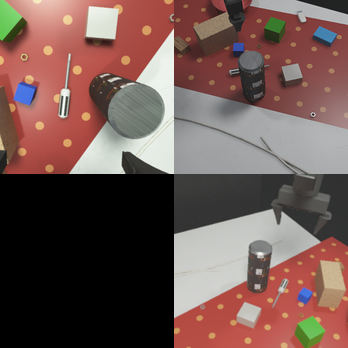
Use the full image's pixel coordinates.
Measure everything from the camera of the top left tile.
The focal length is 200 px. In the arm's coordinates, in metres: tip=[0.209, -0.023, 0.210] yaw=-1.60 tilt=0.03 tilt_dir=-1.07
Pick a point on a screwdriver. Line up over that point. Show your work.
Screwdriver: at (65, 94)
Going straight down, the gripper lands at: (62, 98)
Error right in the picture ≈ 0.005 m
Error up in the picture ≈ 0.006 m
Picture right, in the arm's axes = (cos(yaw), sin(yaw)) = (cos(-1.60), sin(-1.60)) = (-0.029, -1.000)
Picture up, in the arm's axes = (-sin(yaw), cos(yaw)) = (1.000, -0.029)
Move = error right · picture right + error up · picture up = 0.005 · (-0.029, -1.000) + 0.006 · (1.000, -0.029) = (0.006, -0.005) m
New position = tip + move = (0.209, -0.023) + (0.006, -0.005) = (0.215, -0.028) m
Length of the move = √(0.006² + (-0.005)²) = 0.008 m
Lined up before the move (within 0.02 m)? 0.008 < 0.02, so yes
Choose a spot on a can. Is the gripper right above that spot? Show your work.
Can: at (127, 105)
Going straight down, the gripper lands at: (62, 98)
Error right in the picture ≈ 0.058 m
Error up in the picture ≈ 0.020 m (measured parallel to the ground, though from here the point appears below the landing spot)
Picture right, in the arm's axes = (cos(yaw), sin(yaw)) = (cos(-1.60), sin(-1.60)) = (-0.029, -1.000)
Picture up, in the arm's axes = (-sin(yaw), cos(yaw)) = (1.000, -0.029)
Move = error right · picture right + error up · picture up = 0.058 · (-0.029, -1.000) + 0.020 · (1.000, -0.029) = (0.018, -0.059) m
New position = tip + move = (0.209, -0.023) + (0.018, -0.059) = (0.227, -0.082) m
Length of the move = √(0.018² + (-0.059)²) = 0.062 m
Lined up (within 0.02 m)? 0.062 ≥ 0.02, so no
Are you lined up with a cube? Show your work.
Cube: at (25, 93)
Going straight down, the gripper lands at: (62, 98)
Error right in the picture ≈ -0.053 m
Error up in the picture ≈ 0.008 m
Picture right, in the arm's axes = (cos(yaw), sin(yaw)) = (cos(-1.60), sin(-1.60)) = (-0.029, -1.000)
Picture up, in the arm's axes = (-sin(yaw), cos(yaw)) = (1.000, -0.029)
Move = error right · picture right + error up · picture up = -0.053 · (-0.029, -1.000) + 0.008 · (1.000, -0.029) = (0.010, 0.053) m
New position = tip + move = (0.209, -0.023) + (0.010, 0.053) = (0.219, 0.030) m
Length of the move = √(0.010² + 0.053²) = 0.054 m
Lined up (within 0.02 m)? 0.054 ≥ 0.02, so no
